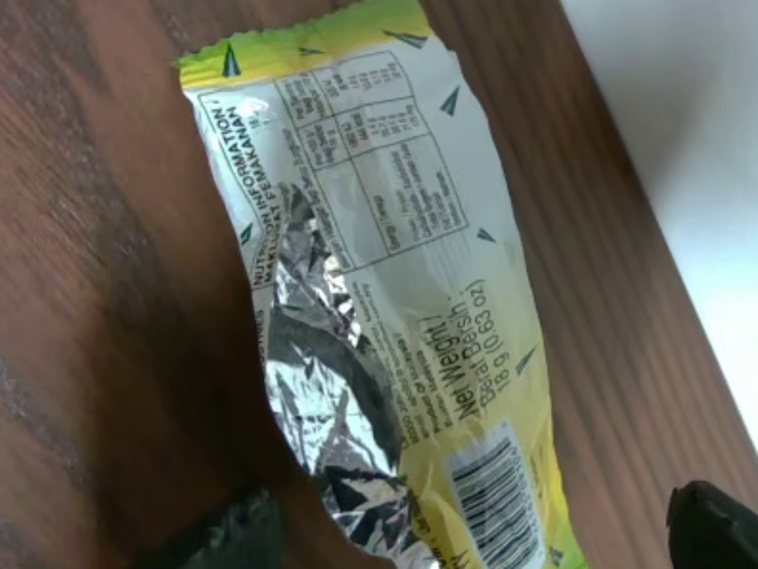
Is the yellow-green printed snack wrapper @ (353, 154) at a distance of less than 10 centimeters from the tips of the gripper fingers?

Yep

